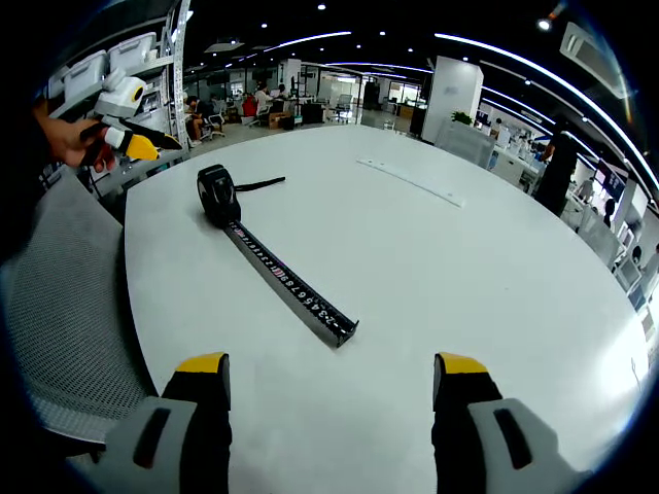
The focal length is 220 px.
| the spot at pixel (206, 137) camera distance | 340.1 centimeters |
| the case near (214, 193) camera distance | 26.3 centimeters |
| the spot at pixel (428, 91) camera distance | 395.9 centimeters |
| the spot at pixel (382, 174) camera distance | 48.8 centimeters |
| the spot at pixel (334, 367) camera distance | 16.9 centimeters |
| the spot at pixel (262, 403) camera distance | 13.8 centimeters |
